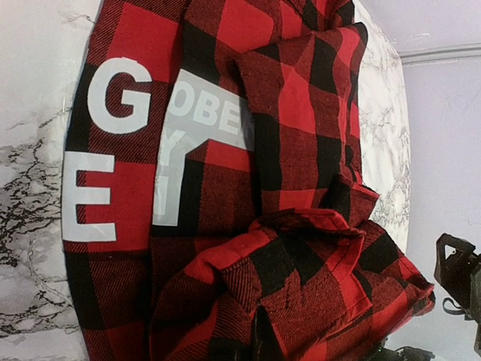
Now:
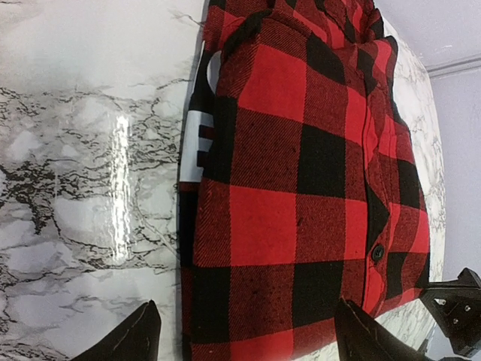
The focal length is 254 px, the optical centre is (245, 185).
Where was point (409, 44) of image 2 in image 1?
[382, 29]
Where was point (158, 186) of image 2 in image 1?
[52, 247]
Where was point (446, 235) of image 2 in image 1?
[409, 226]
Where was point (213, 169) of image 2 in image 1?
moved
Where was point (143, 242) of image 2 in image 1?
[47, 306]
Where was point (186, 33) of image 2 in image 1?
[78, 41]
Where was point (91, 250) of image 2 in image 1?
[0, 317]
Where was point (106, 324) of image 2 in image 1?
out of view
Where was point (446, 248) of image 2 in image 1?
[408, 239]
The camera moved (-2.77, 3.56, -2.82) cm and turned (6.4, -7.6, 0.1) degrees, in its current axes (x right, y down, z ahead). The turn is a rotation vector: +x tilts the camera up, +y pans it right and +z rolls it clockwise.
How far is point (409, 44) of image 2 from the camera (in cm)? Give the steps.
In image 1: (382, 29)
Lens distortion: too large to triangulate
Estimated depth ≈ 44.2 cm
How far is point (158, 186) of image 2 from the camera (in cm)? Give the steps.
In image 1: (52, 247)
Lens distortion: too large to triangulate
Estimated depth ≈ 11.9 cm
